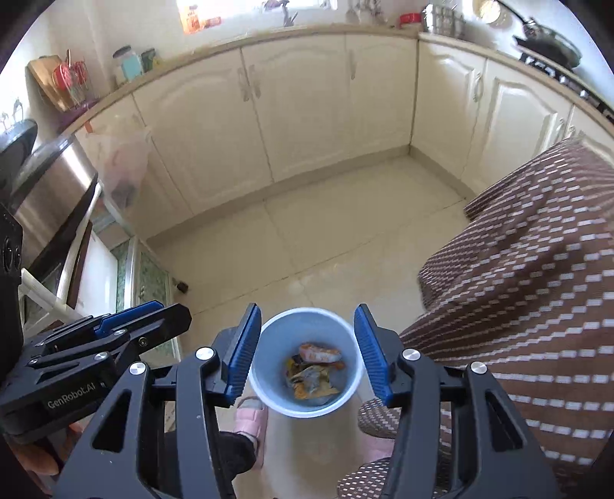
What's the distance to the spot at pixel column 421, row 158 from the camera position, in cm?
Approximately 121.6 cm.

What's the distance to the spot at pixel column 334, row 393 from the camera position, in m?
Maybe 0.571 m.

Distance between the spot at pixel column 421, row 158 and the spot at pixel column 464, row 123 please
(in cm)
It comes to 42.3 cm.

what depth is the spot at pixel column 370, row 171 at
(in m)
Maybe 1.230 m.

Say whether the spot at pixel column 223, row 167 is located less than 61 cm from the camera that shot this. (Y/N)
N.

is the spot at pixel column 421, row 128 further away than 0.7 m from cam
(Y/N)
Y.

